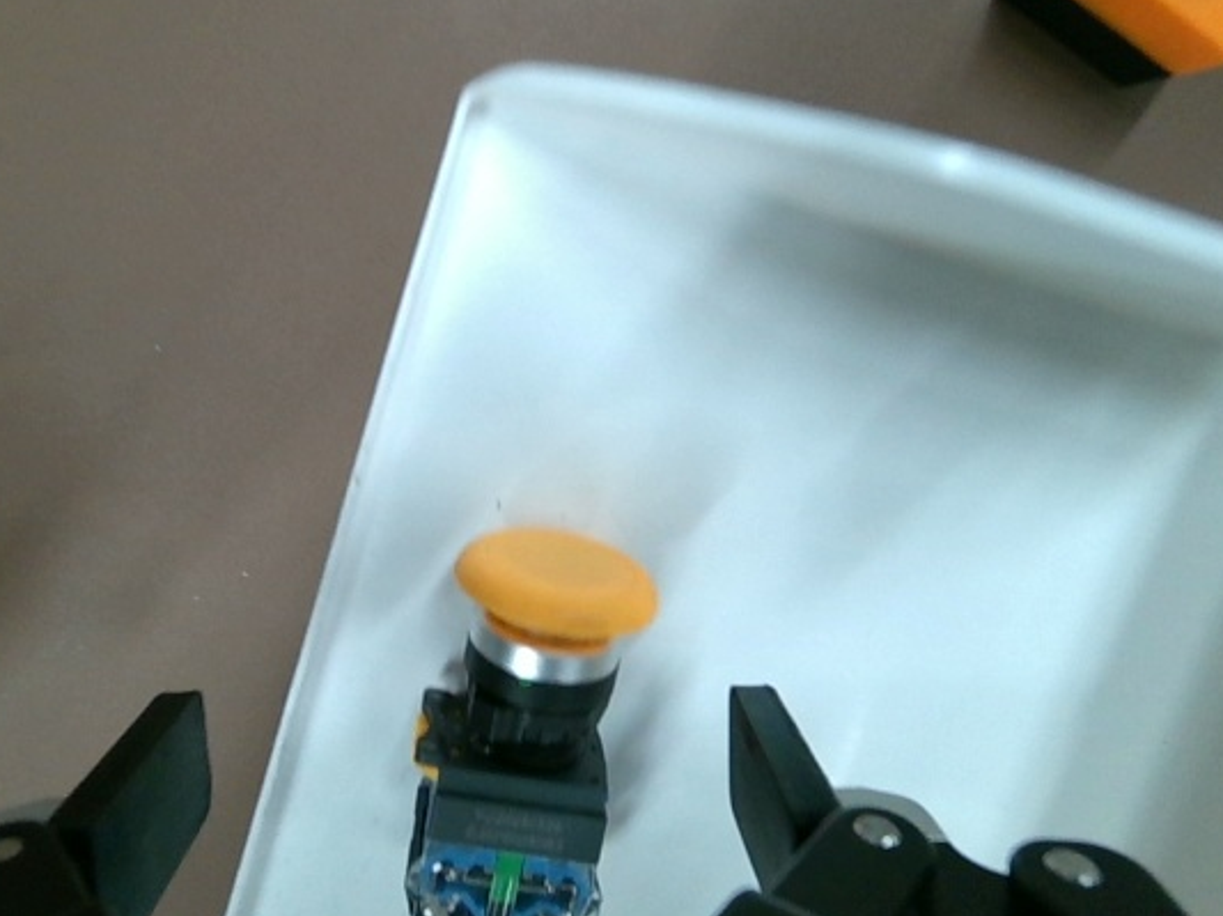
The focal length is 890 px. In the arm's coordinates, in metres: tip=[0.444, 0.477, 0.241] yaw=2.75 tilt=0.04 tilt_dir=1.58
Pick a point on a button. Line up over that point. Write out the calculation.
Button: at (554, 655)
Going straight down, the gripper lands at: (467, 703)
Error right in the picture ≈ 0.015 m
Error up in the picture ≈ 0.010 m
Picture right, in the arm's axes = (cos(yaw), sin(yaw)) = (cos(2.75), sin(2.75)) = (-0.924, 0.382)
Picture up, in the arm's axes = (-sin(yaw), cos(yaw)) = (-0.382, -0.924)
Move = error right × picture right + error up × picture up = 0.015 × (-0.924, 0.382) + 0.010 × (-0.382, -0.924) = (-0.018, -0.004) m
Target = tip + move = (0.444, 0.477) + (-0.018, -0.004) = (0.426, 0.473) m
Distance to move = √((-0.018)² + (-0.004)²) = 0.018 m
Lined up already (within 0.02 m)? 0.018 < 0.02, so yes
